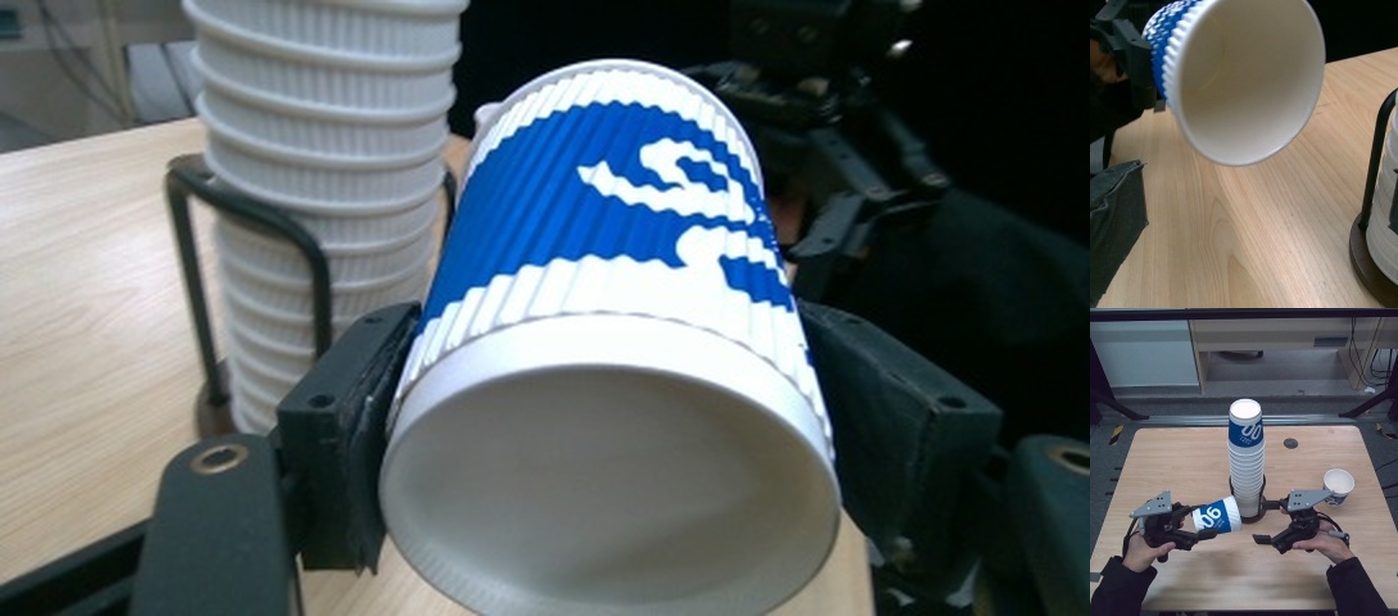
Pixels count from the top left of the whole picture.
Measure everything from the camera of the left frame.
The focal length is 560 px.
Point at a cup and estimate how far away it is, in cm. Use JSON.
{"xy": [615, 319], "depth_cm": 6.2}
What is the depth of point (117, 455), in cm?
22.8
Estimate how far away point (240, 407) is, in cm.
23.1
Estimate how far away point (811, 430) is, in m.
0.064
